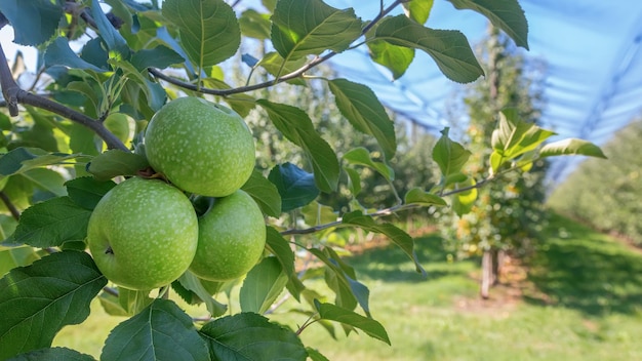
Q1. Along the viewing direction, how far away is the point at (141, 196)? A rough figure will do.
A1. 45 cm

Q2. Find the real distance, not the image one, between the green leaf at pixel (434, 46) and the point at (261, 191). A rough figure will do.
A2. 18 cm

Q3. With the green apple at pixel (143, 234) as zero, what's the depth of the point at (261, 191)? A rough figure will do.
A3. 12 cm

